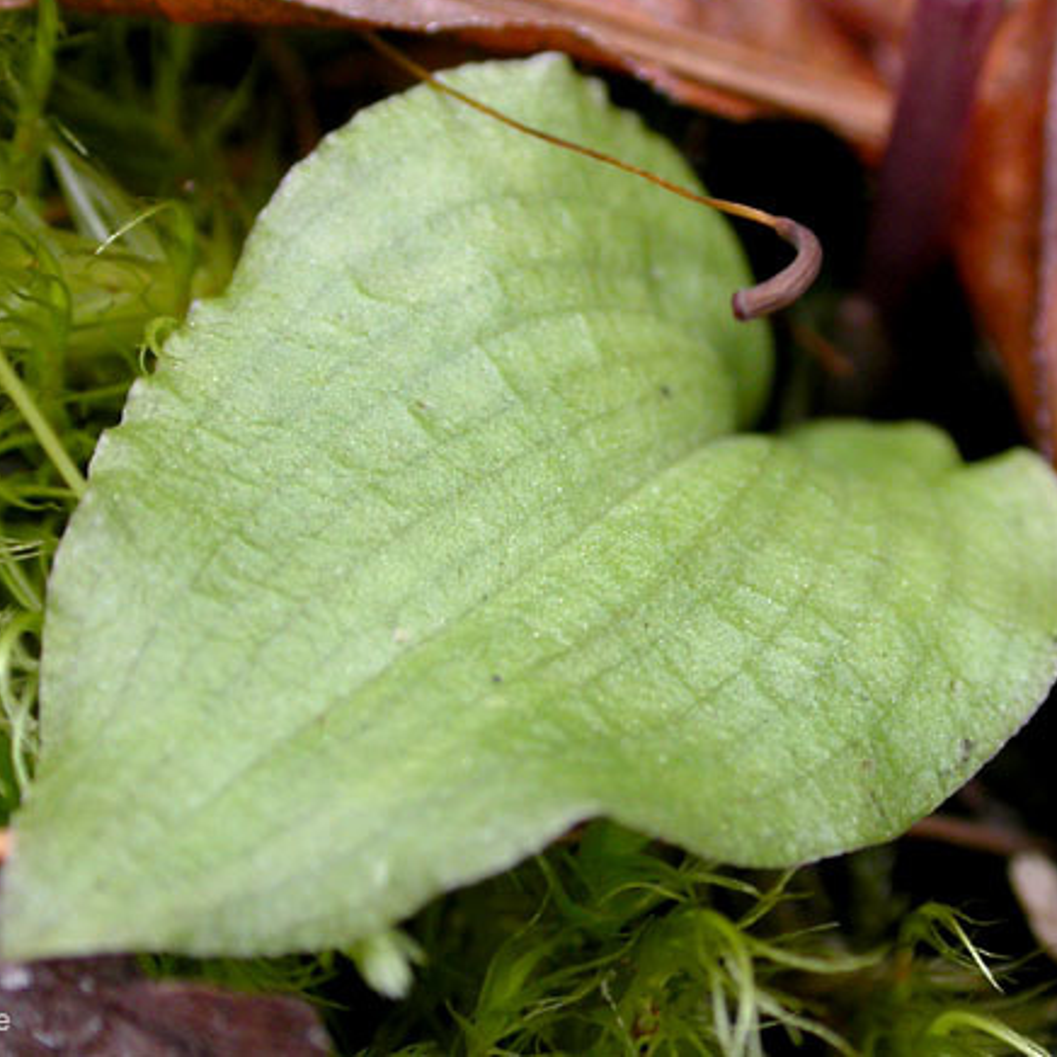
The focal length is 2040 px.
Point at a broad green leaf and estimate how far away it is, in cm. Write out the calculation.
Pixel: (495, 561)
Opposite edges: (44, 663), (1033, 459)
Size in the image = √((1033 - 44)² + (663 - 459)²) = 1010 px
True size ≈ 3.6 cm
Distance from the camera = focal length × true size / size in the image = 2040 × 3.6 / 1010 = 7.3 cm
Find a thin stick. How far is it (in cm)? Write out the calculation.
Pixel: (779, 226)
Opposite edges: (362, 32), (813, 280)
Size in the image = √((813 - 362)² + (280 - 32)²) = 515 px
True size ≈ 2.0 cm
Distance from the camera = focal length × true size / size in the image = 2040 × 2.0 / 515 = 7.9 cm
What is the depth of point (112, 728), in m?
0.066
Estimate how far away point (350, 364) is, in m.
0.076
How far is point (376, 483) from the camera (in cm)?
7.3
